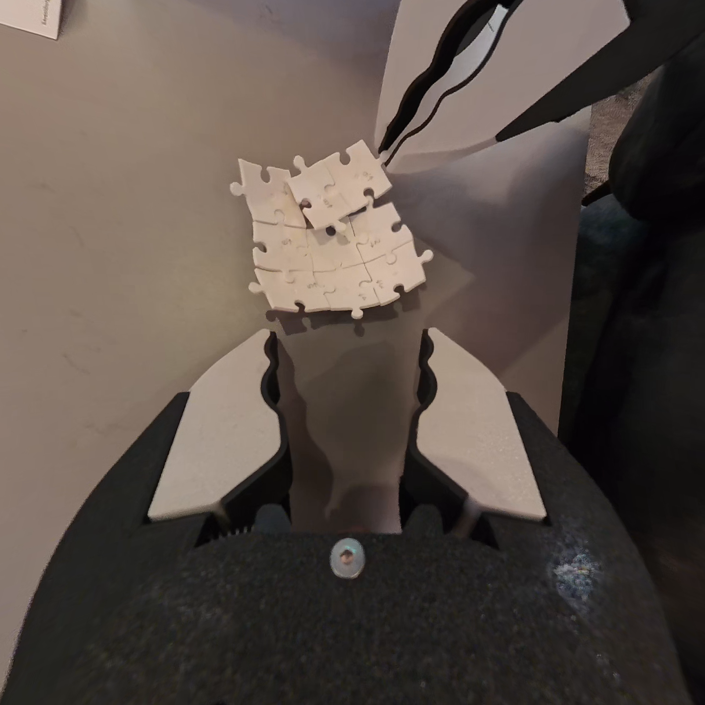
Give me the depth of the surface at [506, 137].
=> 4.4 inches from the camera.
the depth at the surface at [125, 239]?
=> Close to 5.5 inches.
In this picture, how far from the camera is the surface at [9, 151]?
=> Close to 5.4 inches.
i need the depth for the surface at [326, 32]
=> Somewhere near 7.2 inches.
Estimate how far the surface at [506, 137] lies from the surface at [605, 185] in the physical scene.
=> approx 18.1 inches
